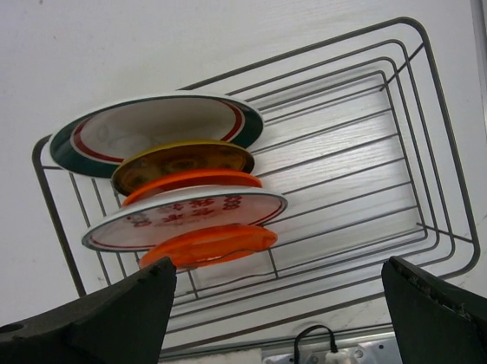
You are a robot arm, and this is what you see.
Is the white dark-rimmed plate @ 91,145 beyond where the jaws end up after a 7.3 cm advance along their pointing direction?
Yes

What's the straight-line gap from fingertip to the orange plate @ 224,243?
21.5 cm

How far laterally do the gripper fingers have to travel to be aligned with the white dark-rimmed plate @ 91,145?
Left: 17.6 cm

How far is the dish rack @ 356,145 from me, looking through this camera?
42.6 cm

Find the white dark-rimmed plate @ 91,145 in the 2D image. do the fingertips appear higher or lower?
Lower

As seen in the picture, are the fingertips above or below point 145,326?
Above

